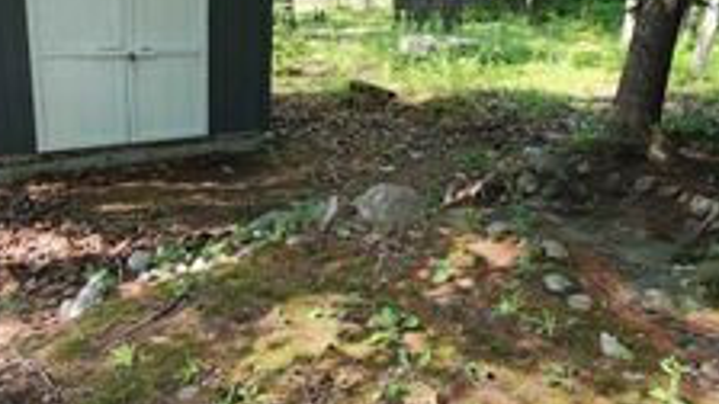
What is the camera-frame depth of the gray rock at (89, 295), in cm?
340.0
